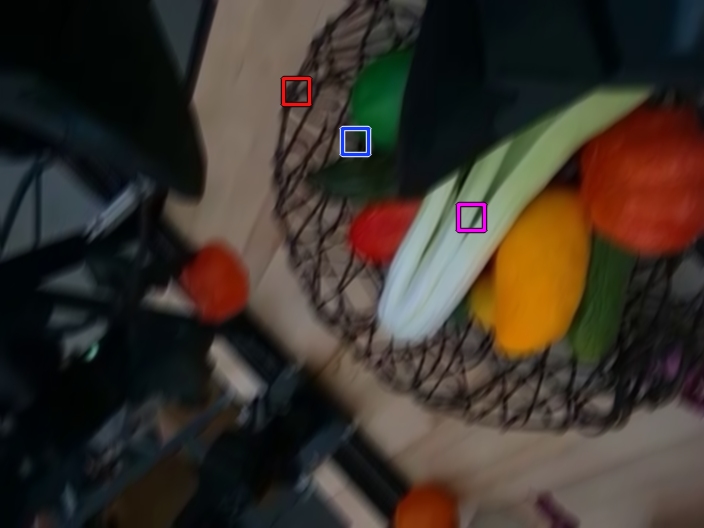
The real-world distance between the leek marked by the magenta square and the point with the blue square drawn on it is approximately 15.7 centimeters.
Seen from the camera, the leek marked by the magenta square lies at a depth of 30.9 centimeters.
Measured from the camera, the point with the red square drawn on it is 35.0 centimeters away.
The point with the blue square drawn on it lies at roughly 42.2 centimeters from the camera.
